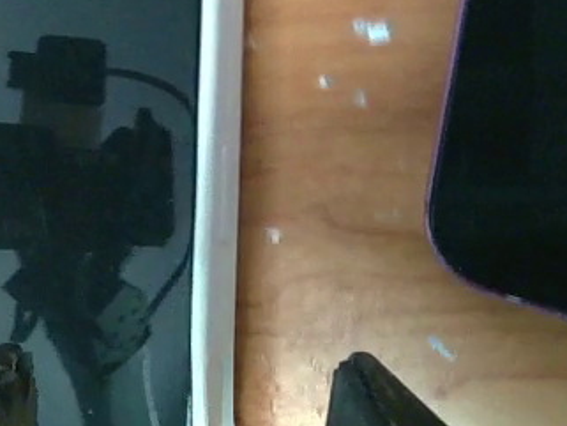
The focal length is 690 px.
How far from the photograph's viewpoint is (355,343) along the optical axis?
5.03 inches

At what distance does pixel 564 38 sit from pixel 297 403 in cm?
7.8

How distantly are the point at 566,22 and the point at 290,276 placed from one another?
0.206 ft

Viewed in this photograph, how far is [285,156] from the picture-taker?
131mm

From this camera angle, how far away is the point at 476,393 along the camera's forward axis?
11.9cm

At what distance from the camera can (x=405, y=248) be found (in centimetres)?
12.2

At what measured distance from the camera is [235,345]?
0.458 ft

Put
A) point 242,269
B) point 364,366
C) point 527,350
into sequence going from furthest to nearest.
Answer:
point 242,269
point 527,350
point 364,366

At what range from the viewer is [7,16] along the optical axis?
14.7cm

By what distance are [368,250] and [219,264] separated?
26 millimetres

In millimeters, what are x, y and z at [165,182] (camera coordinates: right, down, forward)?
(-23, -6, 130)

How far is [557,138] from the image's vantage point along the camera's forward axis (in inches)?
4.04

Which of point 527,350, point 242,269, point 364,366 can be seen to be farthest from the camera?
point 242,269

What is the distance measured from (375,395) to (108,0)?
3.63 inches

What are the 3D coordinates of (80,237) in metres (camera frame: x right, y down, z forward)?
(-0.043, 0.005, 0.142)

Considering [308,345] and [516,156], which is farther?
[308,345]

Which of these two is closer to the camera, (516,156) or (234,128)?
(516,156)

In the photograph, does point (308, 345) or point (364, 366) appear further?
point (308, 345)

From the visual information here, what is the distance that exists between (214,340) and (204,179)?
0.029 meters

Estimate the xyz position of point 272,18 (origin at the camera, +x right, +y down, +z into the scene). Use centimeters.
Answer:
(-0.2, -3.7, 12.9)

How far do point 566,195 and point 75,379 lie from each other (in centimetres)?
10.1

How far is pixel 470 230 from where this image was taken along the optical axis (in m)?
0.110

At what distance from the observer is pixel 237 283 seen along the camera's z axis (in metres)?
0.138
